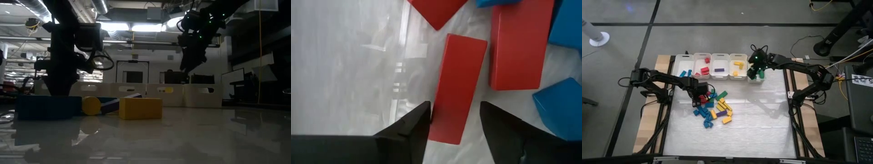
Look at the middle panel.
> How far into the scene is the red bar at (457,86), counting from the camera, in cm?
Close to 9.4 cm.
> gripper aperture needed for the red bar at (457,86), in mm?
I'd put it at 24 mm.
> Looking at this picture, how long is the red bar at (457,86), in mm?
Probably 74 mm.
